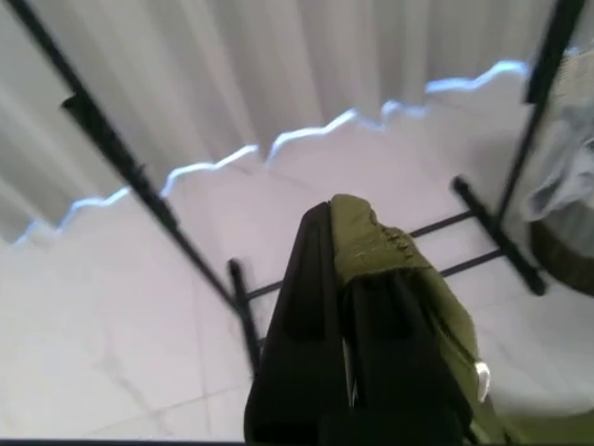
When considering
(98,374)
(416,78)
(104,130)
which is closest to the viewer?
(104,130)

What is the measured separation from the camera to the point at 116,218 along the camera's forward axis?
1.417 metres

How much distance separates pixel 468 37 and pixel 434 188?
1.770 feet

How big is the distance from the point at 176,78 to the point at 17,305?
880 mm

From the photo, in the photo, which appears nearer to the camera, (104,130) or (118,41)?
(104,130)

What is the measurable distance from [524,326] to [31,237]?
159.2 cm

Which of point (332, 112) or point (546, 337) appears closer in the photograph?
point (546, 337)

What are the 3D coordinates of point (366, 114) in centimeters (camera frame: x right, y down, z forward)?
(25.2, -38.7, 143.4)

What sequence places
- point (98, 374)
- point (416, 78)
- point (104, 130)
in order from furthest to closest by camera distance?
point (416, 78), point (98, 374), point (104, 130)

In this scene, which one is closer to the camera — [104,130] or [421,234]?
[104,130]

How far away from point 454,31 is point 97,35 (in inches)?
42.54

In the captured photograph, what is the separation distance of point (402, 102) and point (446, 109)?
15.5cm

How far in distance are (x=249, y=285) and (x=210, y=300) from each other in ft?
0.388

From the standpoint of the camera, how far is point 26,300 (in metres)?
1.280

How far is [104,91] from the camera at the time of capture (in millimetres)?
1164

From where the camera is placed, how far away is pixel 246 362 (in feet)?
3.348

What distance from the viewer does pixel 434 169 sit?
1.276m

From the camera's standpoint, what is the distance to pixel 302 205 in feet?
4.220

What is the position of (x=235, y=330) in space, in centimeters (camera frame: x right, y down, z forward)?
(-16.4, 29.1, 108.3)

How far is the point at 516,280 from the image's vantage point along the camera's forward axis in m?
1.011

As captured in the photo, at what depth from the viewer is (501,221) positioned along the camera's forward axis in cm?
103.3

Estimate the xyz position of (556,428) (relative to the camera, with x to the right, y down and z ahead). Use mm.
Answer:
(526, 416, 802)

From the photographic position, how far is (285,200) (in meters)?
1.320
